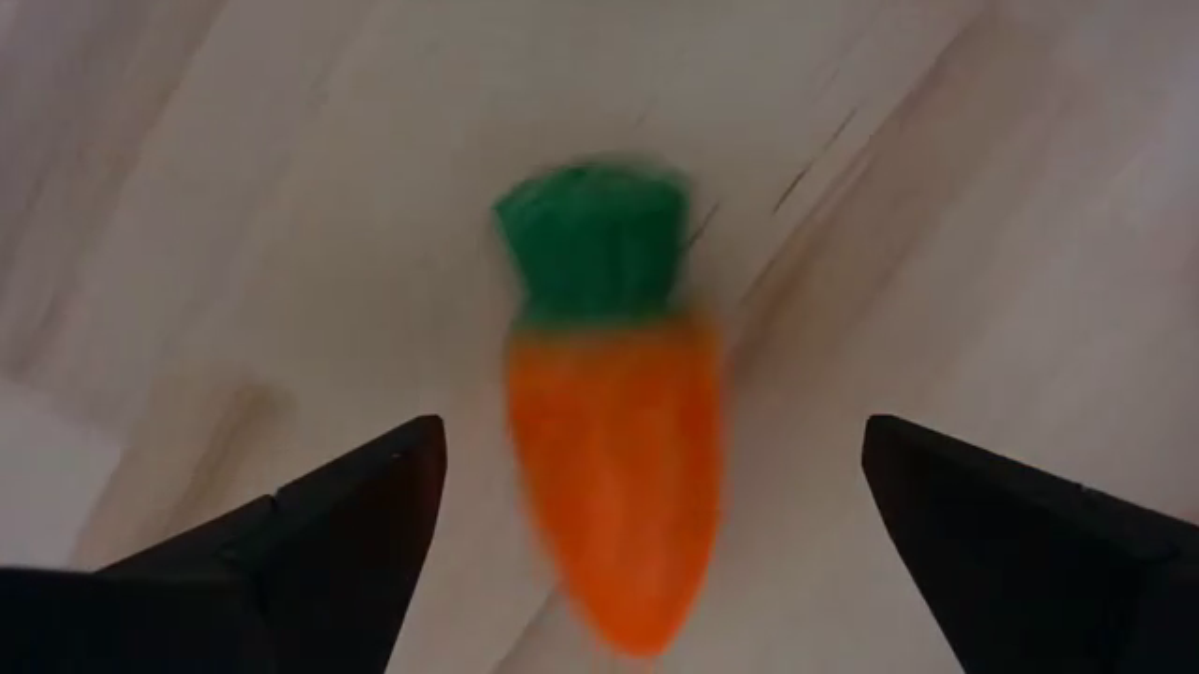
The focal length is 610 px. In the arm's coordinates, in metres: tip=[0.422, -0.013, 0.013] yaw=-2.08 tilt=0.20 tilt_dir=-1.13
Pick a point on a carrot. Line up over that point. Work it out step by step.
Carrot: at (615, 459)
Spot straight below the gripper: (659, 448)
Error right in the picture ≈ -0.008 m
Error up in the picture ≈ -0.001 m
Picture right, in the arm's axes = (cos(yaw), sin(yaw)) = (cos(-2.08), sin(-2.08)) = (-0.487, -0.873)
Picture up, in the arm's axes = (-sin(yaw), cos(yaw)) = (0.873, -0.487)
Move = error right × picture right + error up × picture up = -0.008 × (-0.487, -0.873) + (-0.001) × (0.873, -0.487) = (0.003, 0.007) m
Target = tip + move = (0.422, -0.013) + (0.003, 0.007) = (0.425, -0.006) m
Length of the move = √(0.003² + 0.007²) = 0.008 m
Lined up to begin with (within 0.02 m)? 0.008 < 0.02, so yes
